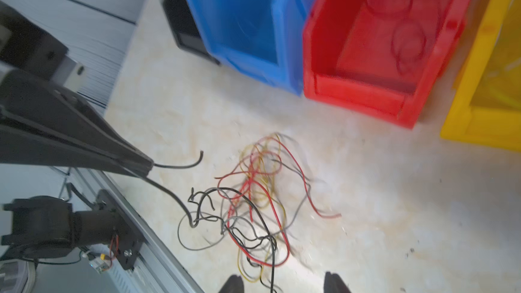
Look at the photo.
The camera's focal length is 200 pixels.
By how much, and which way, is the blue bin near (251, 7) off to the side of the gripper, in centimetres?
Answer:
5.1 left
Distance the end effector must still advance to draw level with the blue bin near (251, 7), in centimetres? Number only.
Answer:
29.4
